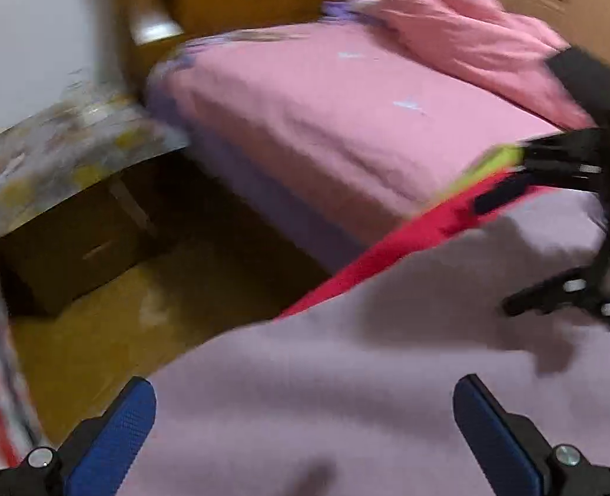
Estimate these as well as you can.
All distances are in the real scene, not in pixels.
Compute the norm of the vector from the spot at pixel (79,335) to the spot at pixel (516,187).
1018mm
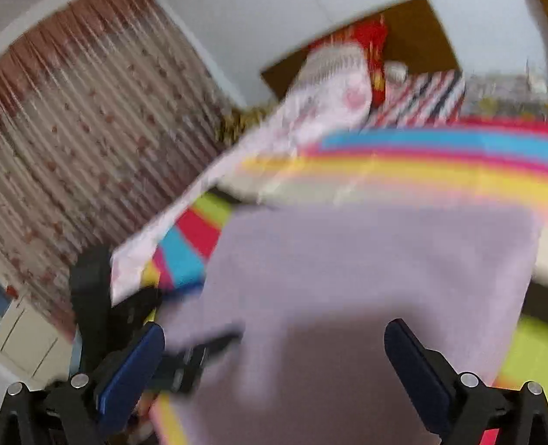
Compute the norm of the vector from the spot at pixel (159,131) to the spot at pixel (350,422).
2252mm
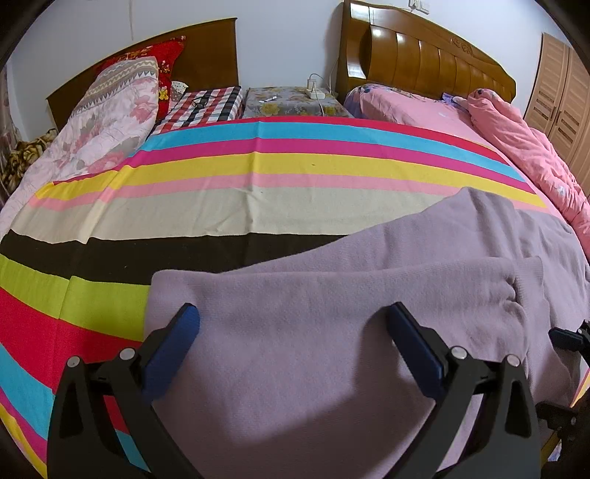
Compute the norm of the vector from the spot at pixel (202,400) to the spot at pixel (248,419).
23mm
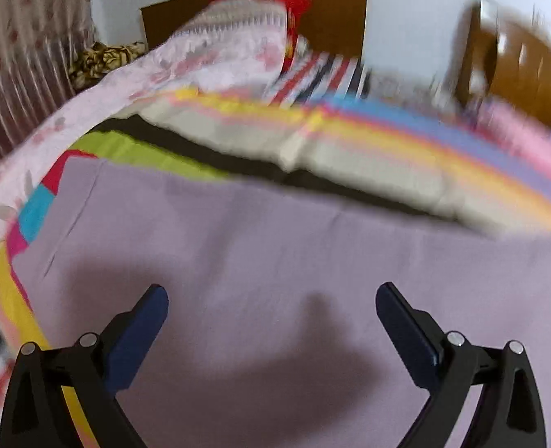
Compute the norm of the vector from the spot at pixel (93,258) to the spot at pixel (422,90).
1424mm
